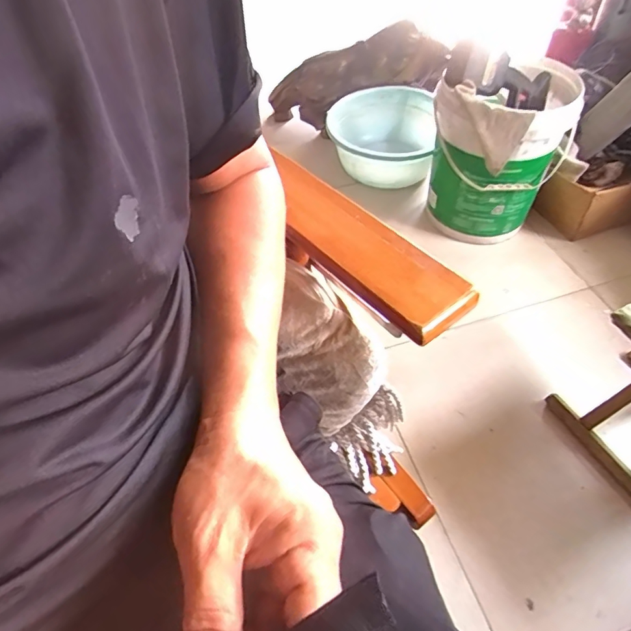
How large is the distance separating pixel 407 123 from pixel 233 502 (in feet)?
4.681

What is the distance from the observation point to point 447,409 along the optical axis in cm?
91.8

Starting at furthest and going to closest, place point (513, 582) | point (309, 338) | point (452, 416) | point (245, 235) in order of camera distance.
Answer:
point (452, 416), point (513, 582), point (309, 338), point (245, 235)

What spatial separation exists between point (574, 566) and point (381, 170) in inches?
40.91

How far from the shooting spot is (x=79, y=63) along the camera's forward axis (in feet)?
0.544

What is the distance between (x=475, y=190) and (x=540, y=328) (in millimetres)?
360

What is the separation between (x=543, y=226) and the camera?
1.273 m

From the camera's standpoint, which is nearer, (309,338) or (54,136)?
(54,136)

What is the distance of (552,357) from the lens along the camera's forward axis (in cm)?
106.8

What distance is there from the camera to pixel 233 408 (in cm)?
26.5

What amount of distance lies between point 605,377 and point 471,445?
0.338 m

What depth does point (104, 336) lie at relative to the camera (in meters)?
0.218

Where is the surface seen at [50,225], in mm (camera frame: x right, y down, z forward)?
(-100, -34, 174)

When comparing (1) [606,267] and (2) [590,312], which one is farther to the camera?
(1) [606,267]

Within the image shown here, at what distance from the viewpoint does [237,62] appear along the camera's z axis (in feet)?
0.890

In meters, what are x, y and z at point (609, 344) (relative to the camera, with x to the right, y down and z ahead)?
(0.643, 0.063, 1.013)

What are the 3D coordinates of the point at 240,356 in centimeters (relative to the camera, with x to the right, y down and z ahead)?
(-4.7, 2.5, 28.8)

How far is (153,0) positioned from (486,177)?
965mm

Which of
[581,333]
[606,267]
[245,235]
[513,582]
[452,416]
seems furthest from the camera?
[606,267]

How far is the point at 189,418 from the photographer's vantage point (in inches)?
11.01

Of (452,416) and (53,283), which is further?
(452,416)

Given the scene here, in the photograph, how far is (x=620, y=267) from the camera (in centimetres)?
119.1

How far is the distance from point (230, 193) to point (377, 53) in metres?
1.323
